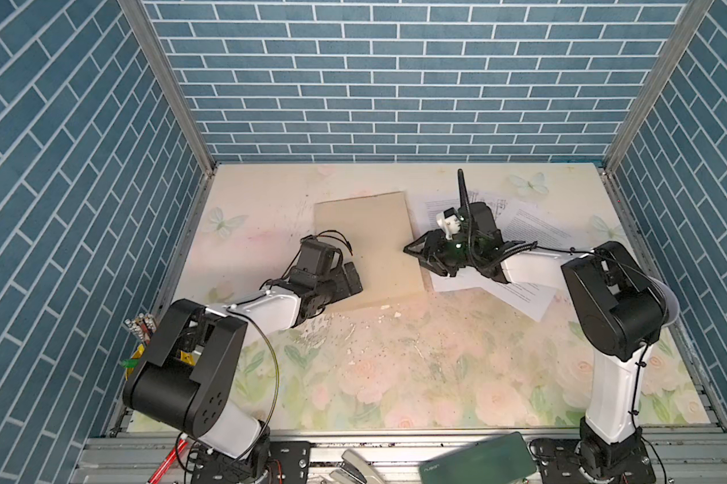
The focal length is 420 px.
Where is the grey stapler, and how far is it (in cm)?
(355, 473), 72.4 cm
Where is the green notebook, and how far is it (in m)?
(462, 475), 0.738 m
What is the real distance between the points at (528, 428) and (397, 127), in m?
0.784
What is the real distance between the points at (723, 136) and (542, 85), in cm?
40.0
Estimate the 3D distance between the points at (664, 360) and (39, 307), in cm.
115.9
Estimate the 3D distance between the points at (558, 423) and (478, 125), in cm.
73.9
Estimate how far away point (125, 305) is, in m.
0.896
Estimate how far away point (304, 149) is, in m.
1.246
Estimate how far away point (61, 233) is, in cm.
71.7
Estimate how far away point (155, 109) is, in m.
1.018
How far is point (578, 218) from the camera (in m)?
1.118
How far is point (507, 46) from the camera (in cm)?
99.3
